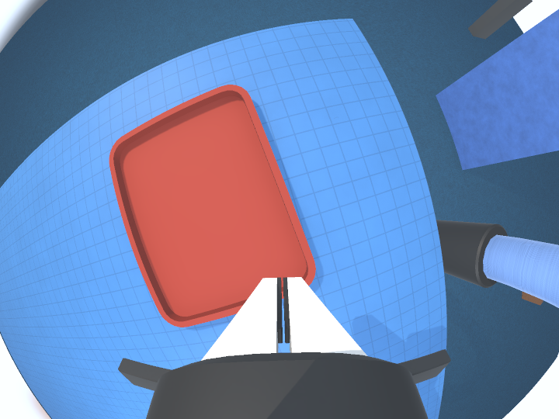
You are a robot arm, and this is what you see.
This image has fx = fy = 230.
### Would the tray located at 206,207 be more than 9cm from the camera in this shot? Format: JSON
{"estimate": true}

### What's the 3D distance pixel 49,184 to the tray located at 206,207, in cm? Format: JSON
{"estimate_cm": 27.9}

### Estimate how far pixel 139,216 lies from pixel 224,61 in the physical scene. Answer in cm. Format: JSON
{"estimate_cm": 20.2}

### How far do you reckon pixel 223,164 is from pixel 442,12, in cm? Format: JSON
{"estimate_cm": 261.4}

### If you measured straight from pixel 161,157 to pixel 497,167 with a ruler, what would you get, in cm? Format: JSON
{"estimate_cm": 208.4}

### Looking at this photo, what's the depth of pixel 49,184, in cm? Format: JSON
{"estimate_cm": 22.0}

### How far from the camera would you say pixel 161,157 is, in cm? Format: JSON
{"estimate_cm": 22.0}

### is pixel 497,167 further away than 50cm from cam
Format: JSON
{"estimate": true}

